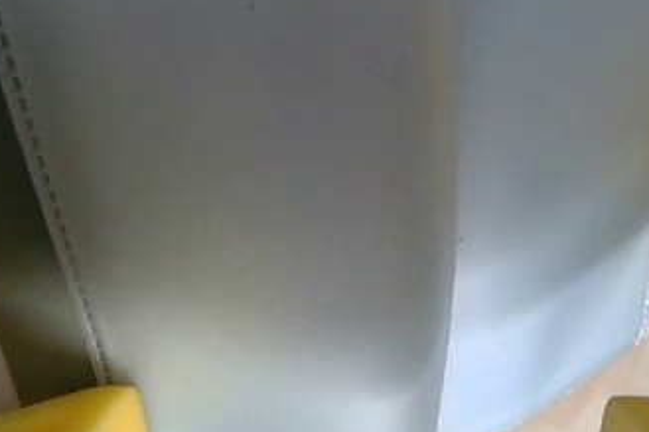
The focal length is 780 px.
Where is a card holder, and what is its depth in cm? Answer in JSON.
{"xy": [229, 91], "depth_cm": 7.8}
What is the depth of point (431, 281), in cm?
10.2
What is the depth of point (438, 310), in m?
0.11
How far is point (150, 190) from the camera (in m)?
0.08
